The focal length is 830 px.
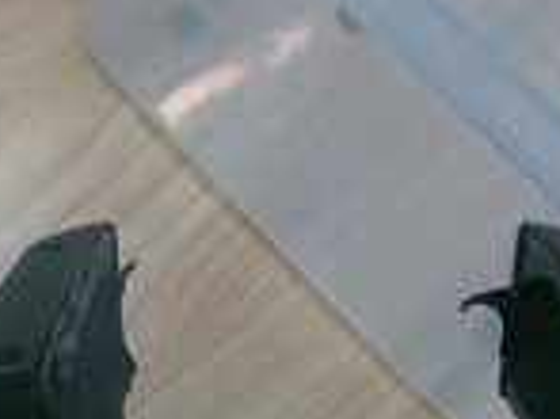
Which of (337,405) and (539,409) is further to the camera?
(337,405)

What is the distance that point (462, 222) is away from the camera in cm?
16.0

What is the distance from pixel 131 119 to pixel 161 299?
0.051 m

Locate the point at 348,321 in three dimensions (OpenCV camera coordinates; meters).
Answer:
(0.017, 0.028, 0.204)

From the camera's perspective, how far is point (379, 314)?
0.198 meters

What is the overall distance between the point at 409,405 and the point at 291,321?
35 millimetres

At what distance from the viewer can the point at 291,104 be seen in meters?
0.169

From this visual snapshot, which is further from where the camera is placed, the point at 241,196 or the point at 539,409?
the point at 241,196

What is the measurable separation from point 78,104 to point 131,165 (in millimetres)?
22

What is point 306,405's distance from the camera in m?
0.192

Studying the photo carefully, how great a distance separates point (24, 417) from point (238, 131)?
4.77 inches

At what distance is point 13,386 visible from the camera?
0.245ft

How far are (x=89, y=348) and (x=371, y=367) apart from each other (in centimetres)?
12.0

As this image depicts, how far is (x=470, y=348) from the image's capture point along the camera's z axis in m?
0.193

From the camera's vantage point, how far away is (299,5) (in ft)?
0.499

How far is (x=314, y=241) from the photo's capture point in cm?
19.4

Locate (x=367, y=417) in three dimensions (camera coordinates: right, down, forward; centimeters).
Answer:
(2.1, 5.0, 19.4)

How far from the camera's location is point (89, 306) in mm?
92

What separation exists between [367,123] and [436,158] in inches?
0.56

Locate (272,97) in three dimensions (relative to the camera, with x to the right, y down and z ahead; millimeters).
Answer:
(-2, -23, 173)
